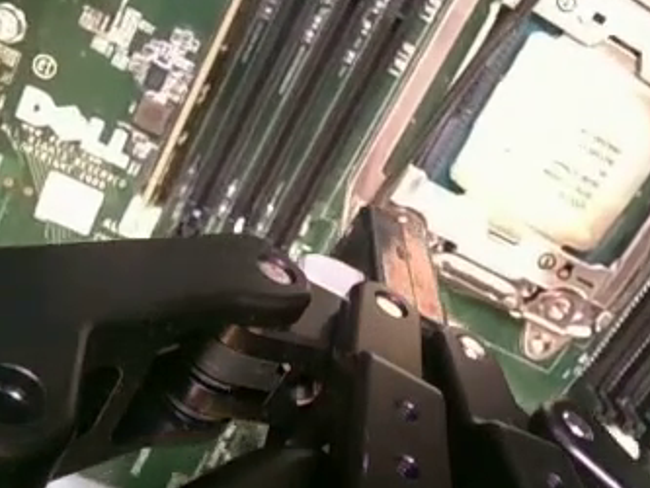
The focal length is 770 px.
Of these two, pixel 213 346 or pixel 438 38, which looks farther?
pixel 438 38

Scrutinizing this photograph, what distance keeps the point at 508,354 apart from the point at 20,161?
0.427ft

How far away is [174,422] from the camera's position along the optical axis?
102 mm

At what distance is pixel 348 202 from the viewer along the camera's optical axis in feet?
0.607

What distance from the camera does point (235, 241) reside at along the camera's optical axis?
112mm

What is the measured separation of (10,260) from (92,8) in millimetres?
102

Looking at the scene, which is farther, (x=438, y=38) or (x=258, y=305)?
(x=438, y=38)

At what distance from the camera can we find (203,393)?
0.103 metres

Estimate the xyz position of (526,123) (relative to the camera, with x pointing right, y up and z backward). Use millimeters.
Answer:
(45, 27, -173)

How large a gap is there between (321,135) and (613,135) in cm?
6.7

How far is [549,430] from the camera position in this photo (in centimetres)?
11.2

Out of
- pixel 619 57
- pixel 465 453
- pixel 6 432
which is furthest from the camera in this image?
pixel 619 57

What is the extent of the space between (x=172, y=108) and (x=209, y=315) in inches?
3.63

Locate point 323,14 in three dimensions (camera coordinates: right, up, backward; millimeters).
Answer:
(0, 49, -169)

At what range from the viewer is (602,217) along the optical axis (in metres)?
0.181

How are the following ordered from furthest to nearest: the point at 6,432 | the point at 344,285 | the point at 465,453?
1. the point at 344,285
2. the point at 465,453
3. the point at 6,432

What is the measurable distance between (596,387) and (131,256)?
14.9 centimetres

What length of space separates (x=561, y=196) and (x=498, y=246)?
0.019m

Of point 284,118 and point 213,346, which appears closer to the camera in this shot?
point 213,346

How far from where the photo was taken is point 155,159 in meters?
0.182

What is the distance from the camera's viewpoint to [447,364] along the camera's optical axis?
0.115 meters

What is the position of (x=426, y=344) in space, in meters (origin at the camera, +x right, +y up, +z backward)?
(0.016, -0.016, -0.122)

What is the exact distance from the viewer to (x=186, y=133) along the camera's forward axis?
179mm
